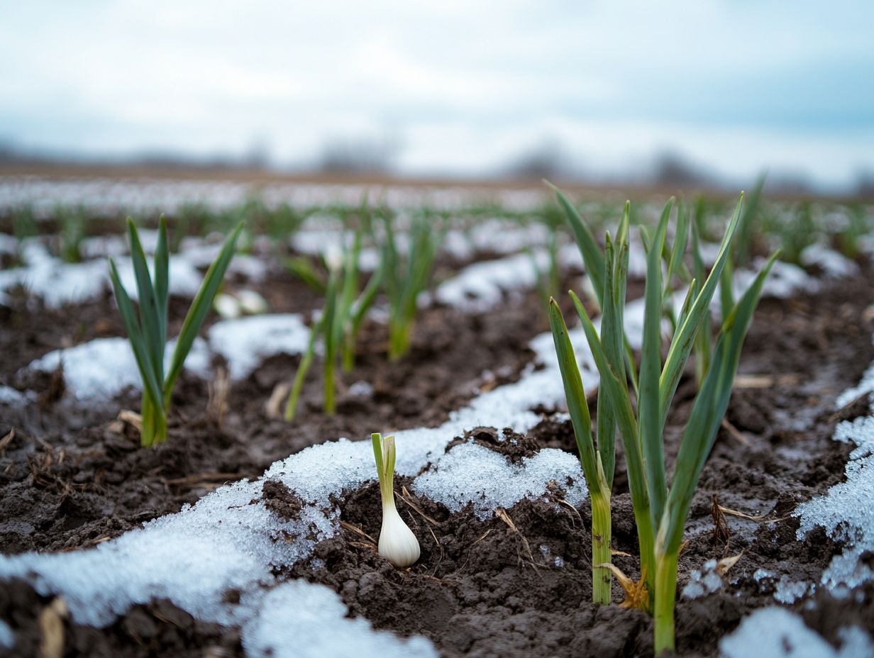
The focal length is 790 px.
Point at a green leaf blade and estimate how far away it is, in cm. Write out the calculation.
Pixel: (201, 305)
Edge pixels: (164, 391), (241, 222)
Apparent size = sqrt((241 - 164)^2 + (391 - 222)^2) = 186 px
Actual size ≈ 12.4 cm
Distance from the camera = focal length * actual size / apparent size = 790 * 12.4 / 186 = 52.7 cm
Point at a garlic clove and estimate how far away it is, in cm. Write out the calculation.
Pixel: (396, 539)
Edge pixels: (385, 506), (406, 566)
Apparent size = sqrt((406 - 385)^2 + (566 - 506)^2) = 64 px
Actual size ≈ 3.4 cm
Distance from the camera = focal length * actual size / apparent size = 790 * 3.4 / 64 = 42.0 cm
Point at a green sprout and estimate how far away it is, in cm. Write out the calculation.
Pixel: (651, 412)
Edge pixels: (658, 653), (669, 202)
Apparent size = sqrt((669 - 658)^2 + (653 - 202)^2) = 451 px
Actual size ≈ 20.7 cm
Distance from the camera = focal length * actual size / apparent size = 790 * 20.7 / 451 = 36.3 cm
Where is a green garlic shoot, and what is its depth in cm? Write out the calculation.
Pixel: (157, 323)
Edge pixels: (146, 446), (163, 218)
Apparent size = sqrt((163 - 146)^2 + (446 - 218)^2) = 229 px
Actual size ≈ 14.8 cm
Distance from the camera = focal length * actual size / apparent size = 790 * 14.8 / 229 = 51.1 cm
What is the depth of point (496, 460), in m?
0.479
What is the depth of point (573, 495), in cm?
46.6
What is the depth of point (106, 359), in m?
0.702
